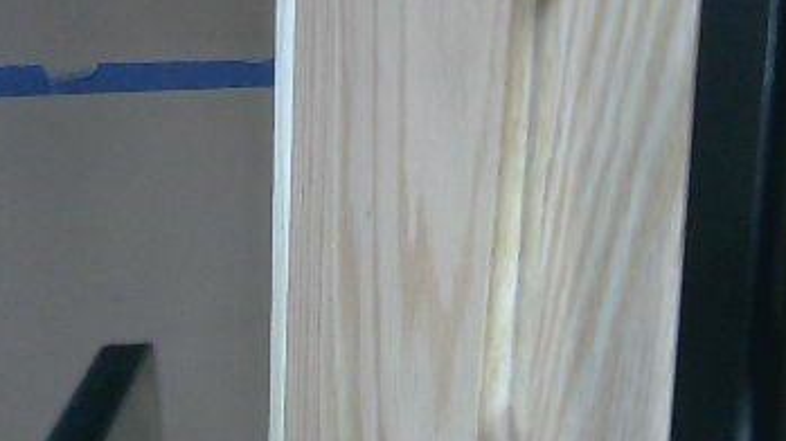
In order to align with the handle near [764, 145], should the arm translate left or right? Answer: Right.
